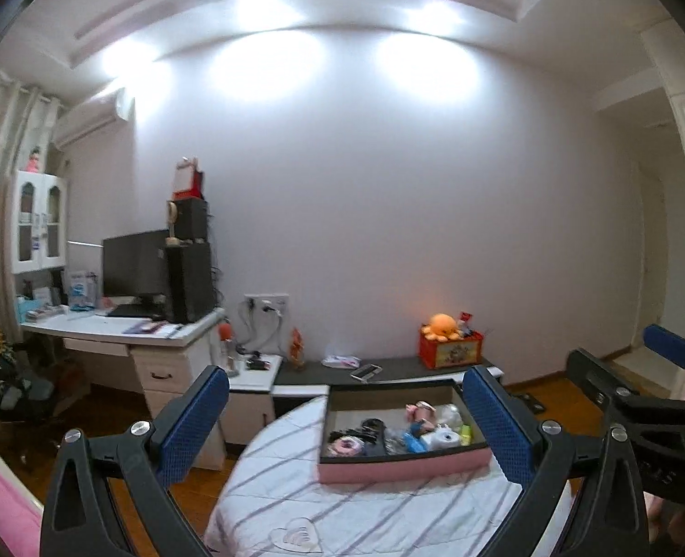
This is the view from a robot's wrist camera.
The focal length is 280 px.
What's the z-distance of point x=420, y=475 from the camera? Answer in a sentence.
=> Seen from the camera, point x=420, y=475 lies at a depth of 34.5 cm.
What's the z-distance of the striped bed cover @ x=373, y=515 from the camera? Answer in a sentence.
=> Seen from the camera, the striped bed cover @ x=373, y=515 lies at a depth of 27.9 cm.
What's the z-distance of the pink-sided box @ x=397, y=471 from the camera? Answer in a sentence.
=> Seen from the camera, the pink-sided box @ x=397, y=471 lies at a depth of 34.4 cm.
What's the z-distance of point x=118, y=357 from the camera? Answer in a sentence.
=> Seen from the camera, point x=118, y=357 lies at a depth of 148.9 cm.
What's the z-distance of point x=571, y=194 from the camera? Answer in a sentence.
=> Seen from the camera, point x=571, y=194 lies at a depth of 154.5 cm.
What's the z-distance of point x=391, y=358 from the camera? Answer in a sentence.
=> Seen from the camera, point x=391, y=358 lies at a depth of 156.5 cm.
